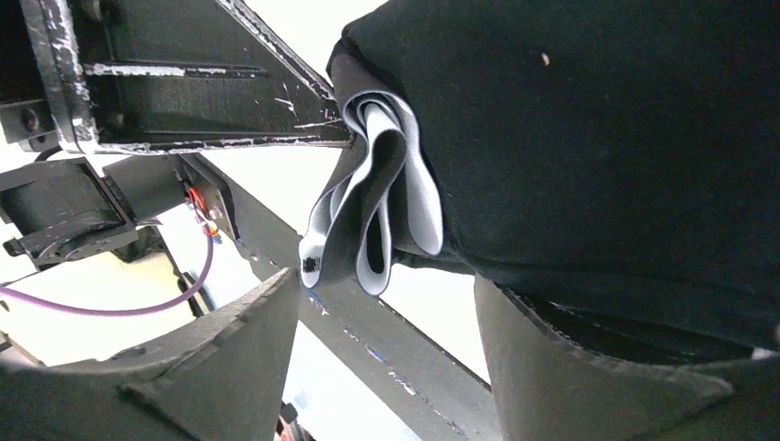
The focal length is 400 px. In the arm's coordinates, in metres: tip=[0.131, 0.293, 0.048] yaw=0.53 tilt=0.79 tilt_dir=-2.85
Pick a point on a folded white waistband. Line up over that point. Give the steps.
Folded white waistband: at (377, 207)
Where the gripper would land: (387, 271)
Offset right in the picture ≈ -0.003 m
Offset up in the picture ≈ 0.029 m
Picture right, in the arm's axes = (cos(yaw), sin(yaw)) = (cos(0.53), sin(0.53)) = (0.863, 0.506)
Picture up, in the arm's axes = (-sin(yaw), cos(yaw)) = (-0.506, 0.863)
Move = offset right · picture right + offset up · picture up = -0.003 · (0.863, 0.506) + 0.029 · (-0.506, 0.863) = (-0.017, 0.024) m
Target = tip + move = (0.131, 0.293) + (-0.017, 0.024) = (0.114, 0.317) m
Distance to move = √((-0.017)² + 0.024²) = 0.029 m
Already lined up (within 0.02 m)? 0.029 ≥ 0.02, so no
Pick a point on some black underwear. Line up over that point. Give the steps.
Black underwear: at (607, 139)
Where the gripper would land: (387, 271)
Offset right in the picture ≈ 0.051 m
Offset up in the picture ≈ 0.066 m
Picture right, in the arm's axes = (cos(yaw), sin(yaw)) = (cos(0.53), sin(0.53)) = (0.863, 0.506)
Picture up, in the arm's axes = (-sin(yaw), cos(yaw)) = (-0.506, 0.863)
Move = offset right · picture right + offset up · picture up = 0.051 · (0.863, 0.506) + 0.066 · (-0.506, 0.863) = (0.011, 0.083) m
Target = tip + move = (0.131, 0.293) + (0.011, 0.083) = (0.142, 0.376) m
Distance to move = √(0.011² + 0.083²) = 0.084 m
Already lined up (within 0.02 m)? 0.084 ≥ 0.02, so no
